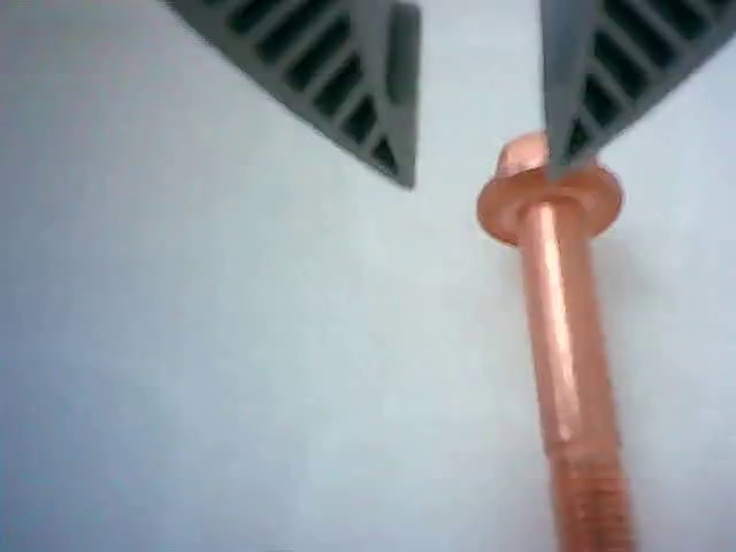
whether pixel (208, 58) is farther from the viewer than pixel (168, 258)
nope
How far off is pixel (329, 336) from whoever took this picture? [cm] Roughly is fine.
20
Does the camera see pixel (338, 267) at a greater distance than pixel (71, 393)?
nope
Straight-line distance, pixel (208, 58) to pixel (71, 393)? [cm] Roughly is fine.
16
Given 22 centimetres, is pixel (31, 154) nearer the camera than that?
yep
